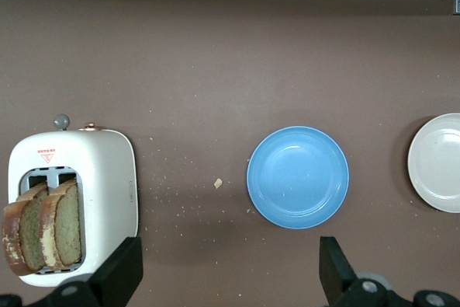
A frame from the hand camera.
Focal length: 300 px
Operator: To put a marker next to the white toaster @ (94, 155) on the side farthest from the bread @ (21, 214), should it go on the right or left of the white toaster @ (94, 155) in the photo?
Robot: right
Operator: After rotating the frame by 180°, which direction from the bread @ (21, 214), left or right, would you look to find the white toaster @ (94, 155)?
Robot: left
